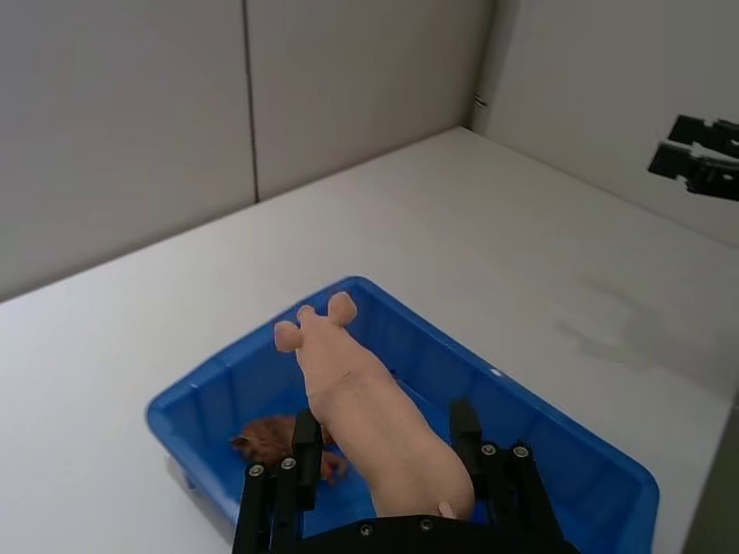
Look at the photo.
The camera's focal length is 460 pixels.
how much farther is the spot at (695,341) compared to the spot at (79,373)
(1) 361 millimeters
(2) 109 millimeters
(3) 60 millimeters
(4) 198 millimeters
(2) 109 millimeters
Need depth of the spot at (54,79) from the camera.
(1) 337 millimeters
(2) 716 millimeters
(1) 337 millimeters
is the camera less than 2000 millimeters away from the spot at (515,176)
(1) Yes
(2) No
(1) Yes
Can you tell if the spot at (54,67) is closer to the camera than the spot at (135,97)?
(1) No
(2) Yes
(2) Yes
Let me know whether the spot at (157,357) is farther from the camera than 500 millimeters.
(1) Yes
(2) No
(2) No
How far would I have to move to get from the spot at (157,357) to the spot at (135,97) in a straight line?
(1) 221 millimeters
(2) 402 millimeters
(1) 221 millimeters
